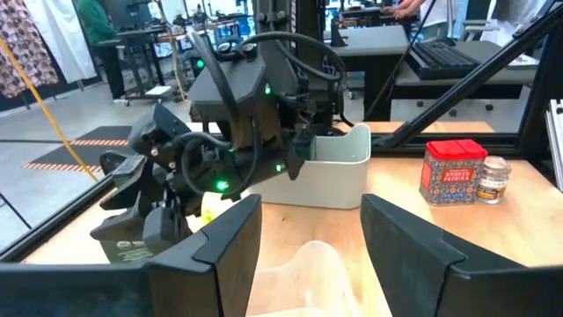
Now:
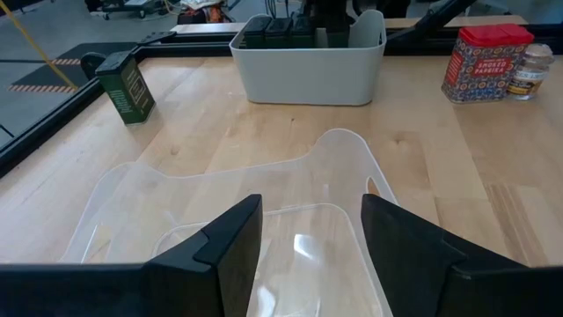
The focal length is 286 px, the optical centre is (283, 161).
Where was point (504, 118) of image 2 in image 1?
[476, 221]
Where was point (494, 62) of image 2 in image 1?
[459, 172]
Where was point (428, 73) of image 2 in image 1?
[409, 174]
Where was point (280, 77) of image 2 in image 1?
[273, 181]
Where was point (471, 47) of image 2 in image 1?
[437, 159]
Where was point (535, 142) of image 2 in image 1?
[505, 246]
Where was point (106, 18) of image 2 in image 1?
[127, 104]
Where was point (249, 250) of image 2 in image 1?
on the gripper
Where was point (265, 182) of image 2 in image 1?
[254, 283]
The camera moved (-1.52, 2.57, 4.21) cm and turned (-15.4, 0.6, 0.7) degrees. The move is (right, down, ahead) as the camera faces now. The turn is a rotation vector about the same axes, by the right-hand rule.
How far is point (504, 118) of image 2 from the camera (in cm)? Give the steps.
Same point in image 1: (476, 221)
Lens distortion: small
Corrected for the turn = (476, 221) rotated by (15.4, -0.6, -0.7) degrees = (468, 141)
Shift in x = 468 - 504 = -36 px
Pixels from centre = 468 - 283 = 185 px
Depth = (focal length × move right - pixels from centre × move ahead) / shift = (286 × (-1.52) - 185 × 4.21) / (-36) = (-434.72 - 778.85) / (-36) = -1213.57 / (-36) = 33.7 cm
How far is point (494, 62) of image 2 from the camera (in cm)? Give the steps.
Same point in image 1: (459, 172)
Lens distortion: small
Corrected for the turn = (459, 172) rotated by (15.4, -0.6, -0.7) degrees = (459, 92)
Shift in x = 459 - 494 = -35 px
Pixels from centre = 459 - 283 = 176 px
Depth = (focal length × move right - pixels from centre × move ahead) / shift = (286 × (-1.52) - 176 × 4.21) / (-35) = (-434.72 - 740.96) / (-35) = -1175.68 / (-35) = 33.6 cm
